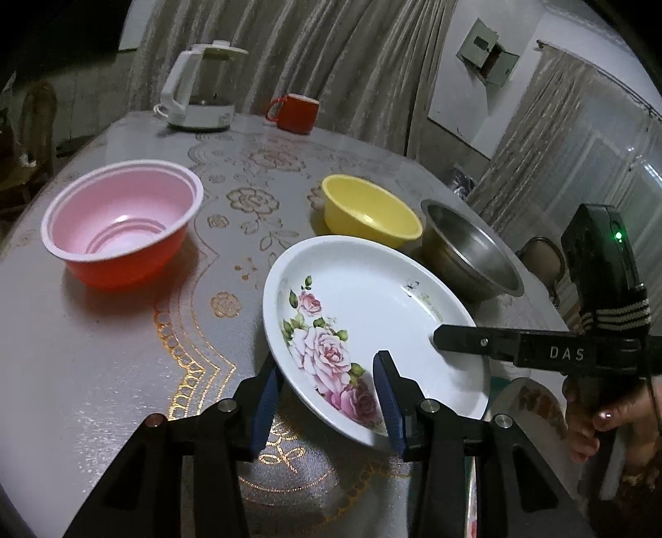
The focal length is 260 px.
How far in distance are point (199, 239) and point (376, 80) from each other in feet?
6.007

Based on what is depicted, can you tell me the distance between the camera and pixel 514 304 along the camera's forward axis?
0.344 meters

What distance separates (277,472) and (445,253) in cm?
24.7

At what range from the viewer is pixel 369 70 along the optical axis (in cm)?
125.2

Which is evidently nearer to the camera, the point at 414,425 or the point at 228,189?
the point at 414,425

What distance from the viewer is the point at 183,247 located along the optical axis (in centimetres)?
17.5

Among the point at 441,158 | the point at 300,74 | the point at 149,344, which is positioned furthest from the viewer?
the point at 441,158

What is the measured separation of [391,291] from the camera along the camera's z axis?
186 millimetres

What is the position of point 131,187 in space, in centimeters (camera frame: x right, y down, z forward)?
(-15.9, -8.1, 14.7)

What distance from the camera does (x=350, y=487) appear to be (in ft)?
0.347

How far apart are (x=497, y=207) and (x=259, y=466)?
2.665 metres

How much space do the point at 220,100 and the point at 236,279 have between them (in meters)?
0.417

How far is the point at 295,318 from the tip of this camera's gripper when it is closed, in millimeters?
26

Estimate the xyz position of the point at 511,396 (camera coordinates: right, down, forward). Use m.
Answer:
(0.136, 0.080, 0.140)

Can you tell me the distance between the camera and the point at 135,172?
0.143m

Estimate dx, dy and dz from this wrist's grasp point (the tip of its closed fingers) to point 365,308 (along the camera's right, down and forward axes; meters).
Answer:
(0.025, -0.022, 0.036)

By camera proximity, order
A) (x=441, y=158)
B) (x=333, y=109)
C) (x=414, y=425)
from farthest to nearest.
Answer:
(x=441, y=158), (x=333, y=109), (x=414, y=425)

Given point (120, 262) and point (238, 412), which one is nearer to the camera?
point (238, 412)

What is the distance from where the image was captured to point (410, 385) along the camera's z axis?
8.8cm

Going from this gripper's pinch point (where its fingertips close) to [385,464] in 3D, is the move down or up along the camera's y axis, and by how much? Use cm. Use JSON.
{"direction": "down", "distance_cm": 6.9}

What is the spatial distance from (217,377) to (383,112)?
1875mm

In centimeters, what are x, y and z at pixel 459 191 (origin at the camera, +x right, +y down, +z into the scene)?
(138.6, -102.0, 229.5)

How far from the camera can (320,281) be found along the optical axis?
0.525 ft

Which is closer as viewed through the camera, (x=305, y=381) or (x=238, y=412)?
(x=238, y=412)

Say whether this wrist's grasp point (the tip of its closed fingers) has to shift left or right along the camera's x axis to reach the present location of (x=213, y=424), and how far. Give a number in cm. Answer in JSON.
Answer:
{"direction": "left", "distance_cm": 3.4}

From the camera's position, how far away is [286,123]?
489 millimetres

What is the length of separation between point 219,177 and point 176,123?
0.222 metres
